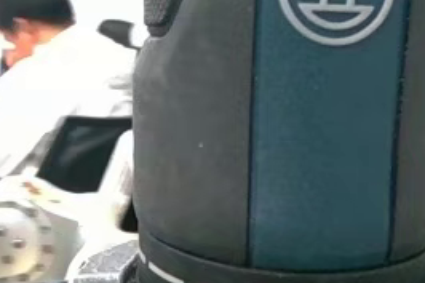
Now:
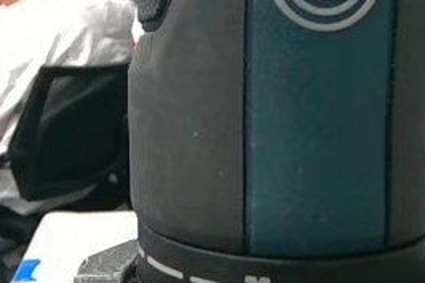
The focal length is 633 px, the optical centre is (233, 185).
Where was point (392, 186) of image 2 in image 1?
on the gripper
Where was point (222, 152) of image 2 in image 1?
moved
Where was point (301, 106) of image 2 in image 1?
moved
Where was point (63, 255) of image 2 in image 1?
out of view
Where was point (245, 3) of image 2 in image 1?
moved
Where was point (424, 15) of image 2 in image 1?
on the gripper
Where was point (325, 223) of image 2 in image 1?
moved
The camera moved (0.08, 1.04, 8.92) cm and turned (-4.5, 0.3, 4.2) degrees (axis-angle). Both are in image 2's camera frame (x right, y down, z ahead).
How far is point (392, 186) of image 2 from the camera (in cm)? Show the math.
Match in image 1: it moves with the camera, so can't triangulate
Estimated depth ≈ 6.8 cm
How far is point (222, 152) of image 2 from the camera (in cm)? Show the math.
Match in image 1: it moved, so can't triangulate
Estimated depth ≈ 6.7 cm
